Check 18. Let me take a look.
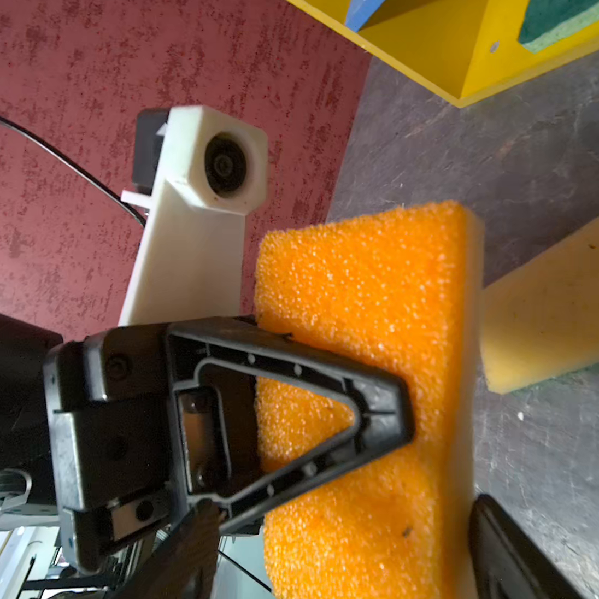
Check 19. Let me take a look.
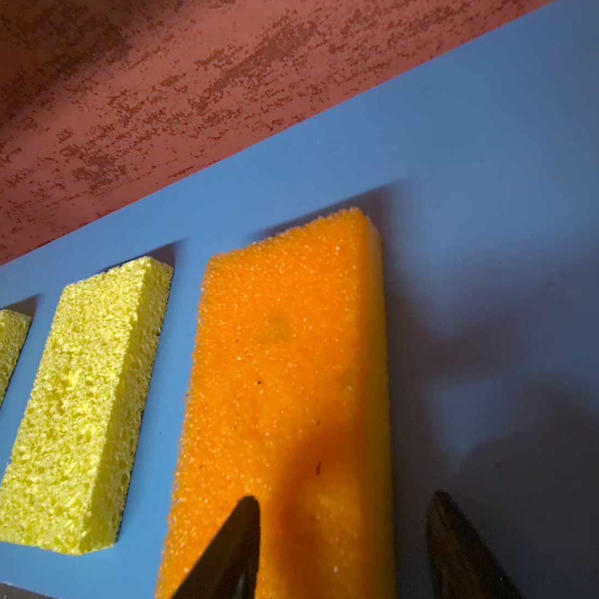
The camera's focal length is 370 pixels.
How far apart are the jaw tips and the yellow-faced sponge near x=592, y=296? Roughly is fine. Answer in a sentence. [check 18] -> The separation between the fingertips and the yellow-faced sponge near x=592, y=296 measures 18cm.
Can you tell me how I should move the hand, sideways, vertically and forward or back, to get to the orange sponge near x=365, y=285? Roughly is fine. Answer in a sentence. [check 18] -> Reaching the orange sponge near x=365, y=285 means the fingers travel 1cm to the right, 5cm up and 3cm forward.
